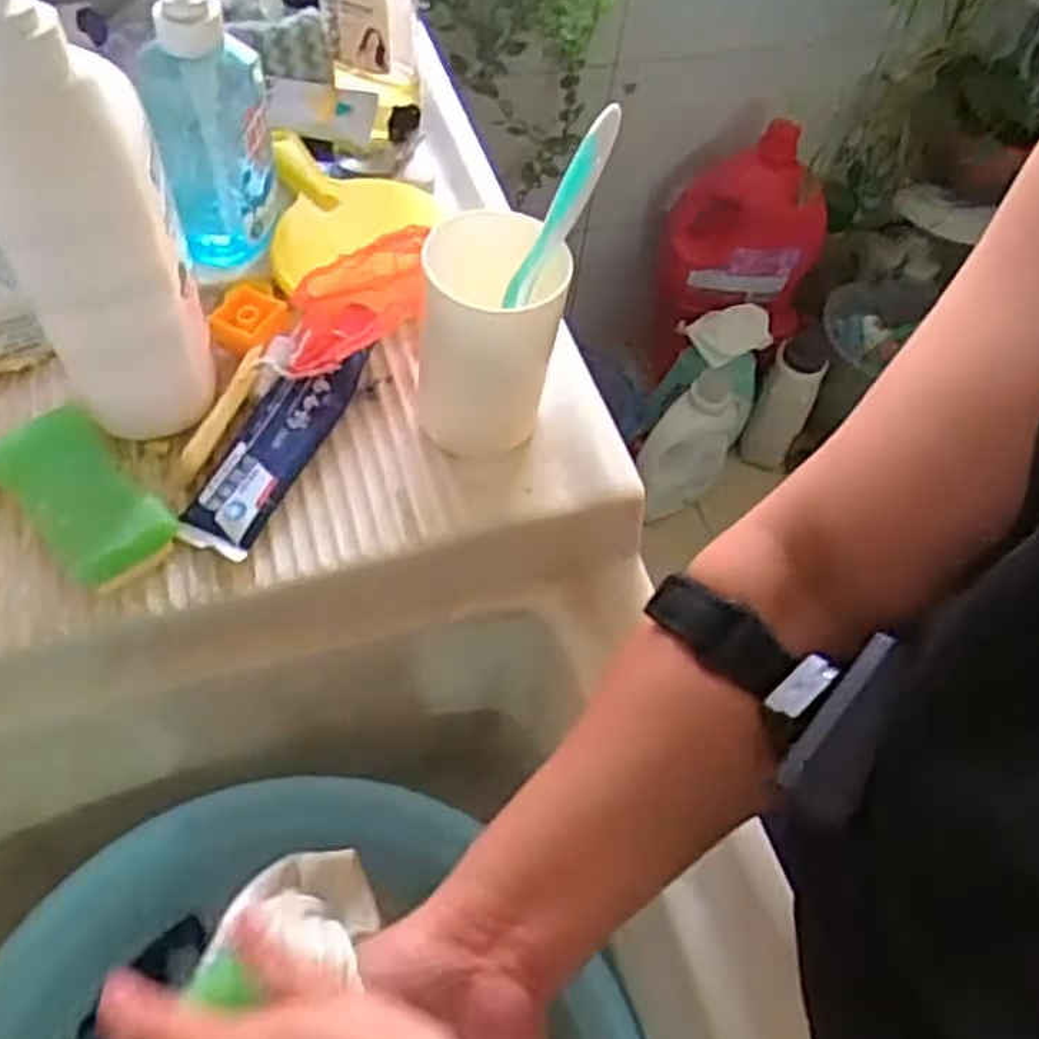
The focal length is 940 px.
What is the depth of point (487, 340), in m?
0.45
